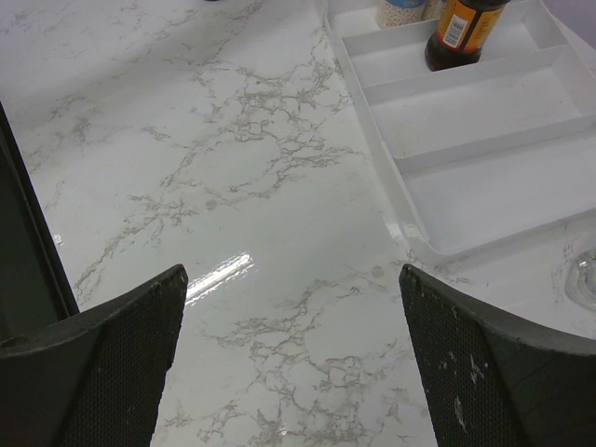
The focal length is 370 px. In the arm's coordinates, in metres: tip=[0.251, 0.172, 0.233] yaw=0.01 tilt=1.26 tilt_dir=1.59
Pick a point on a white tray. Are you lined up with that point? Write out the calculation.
White tray: pixel (482, 146)
Going straight down, the gripper lands at: (295, 334)
Gap right in the picture ≈ 0.208 m
Gap up in the picture ≈ 0.194 m
Picture right, in the arm's axes = (cos(yaw), sin(yaw)) = (cos(0.01), sin(0.01)) = (1.000, 0.010)
Picture up, in the arm's axes = (-sin(yaw), cos(yaw)) = (-0.010, 1.000)
Move = gap right × picture right + gap up × picture up = 0.208 × (1.000, 0.010) + 0.194 × (-0.010, 1.000) = (0.206, 0.196) m
Goal = tip + move = (0.251, 0.172) + (0.206, 0.196) = (0.457, 0.368) m
Distance to move = √(0.206² + 0.196²) = 0.284 m
Lined up (within 0.02 m)? 0.284 ≥ 0.02, so no
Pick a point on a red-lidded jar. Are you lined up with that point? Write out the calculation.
Red-lidded jar: pixel (467, 23)
Going straight down, the gripper lands at: (295, 334)
Gap right in the picture ≈ 0.185 m
Gap up in the picture ≈ 0.307 m
Picture right, in the arm's axes = (cos(yaw), sin(yaw)) = (cos(0.01), sin(0.01)) = (1.000, 0.010)
Picture up, in the arm's axes = (-sin(yaw), cos(yaw)) = (-0.010, 1.000)
Move = gap right × picture right + gap up × picture up = 0.185 × (1.000, 0.010) + 0.307 × (-0.010, 1.000) = (0.182, 0.309) m
Goal = tip + move = (0.251, 0.172) + (0.182, 0.309) = (0.433, 0.481) m
Distance to move = √(0.182² + 0.309²) = 0.359 m
Lined up (within 0.02 m)? 0.359 ≥ 0.02, so no
